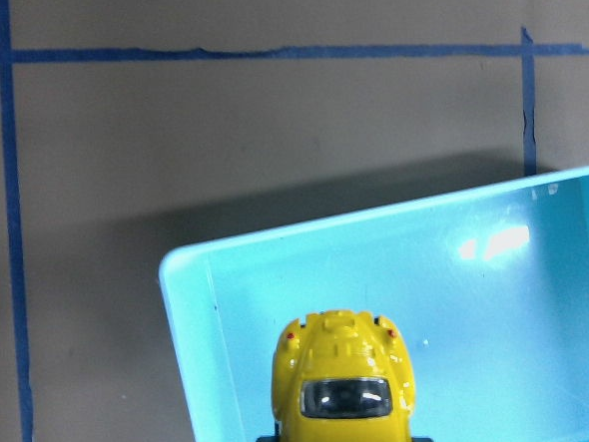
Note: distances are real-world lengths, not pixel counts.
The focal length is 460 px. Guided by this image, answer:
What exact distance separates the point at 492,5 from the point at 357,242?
214mm

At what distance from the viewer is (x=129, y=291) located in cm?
35.2

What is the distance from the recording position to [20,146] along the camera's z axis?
34.0 centimetres

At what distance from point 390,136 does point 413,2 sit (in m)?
0.104

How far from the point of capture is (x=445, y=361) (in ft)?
1.203

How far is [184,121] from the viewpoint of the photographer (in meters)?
0.345

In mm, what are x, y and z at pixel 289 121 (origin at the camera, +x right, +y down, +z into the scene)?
(-4, -76, 350)

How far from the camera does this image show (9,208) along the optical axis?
34.3 centimetres

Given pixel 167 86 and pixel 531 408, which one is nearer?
pixel 167 86

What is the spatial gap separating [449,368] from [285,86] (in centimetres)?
25.6

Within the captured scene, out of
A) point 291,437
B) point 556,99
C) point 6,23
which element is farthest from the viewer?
point 556,99

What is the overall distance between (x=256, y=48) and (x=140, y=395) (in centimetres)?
27.8

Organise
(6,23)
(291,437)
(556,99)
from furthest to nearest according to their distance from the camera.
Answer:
(556,99) → (6,23) → (291,437)

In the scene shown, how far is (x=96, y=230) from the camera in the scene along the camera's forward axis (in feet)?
1.140

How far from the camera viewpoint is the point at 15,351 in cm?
35.1

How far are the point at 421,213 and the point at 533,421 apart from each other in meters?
0.195

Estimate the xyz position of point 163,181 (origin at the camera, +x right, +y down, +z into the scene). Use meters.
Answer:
(-0.098, -0.030, 0.347)

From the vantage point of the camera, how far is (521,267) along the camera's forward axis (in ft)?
1.199

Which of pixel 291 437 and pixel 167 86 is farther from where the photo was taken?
pixel 167 86

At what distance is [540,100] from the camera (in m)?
0.360

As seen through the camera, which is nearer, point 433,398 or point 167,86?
point 167,86

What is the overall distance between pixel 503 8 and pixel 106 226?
13.74 inches

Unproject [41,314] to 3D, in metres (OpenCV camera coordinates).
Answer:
(-0.189, 0.070, 0.350)
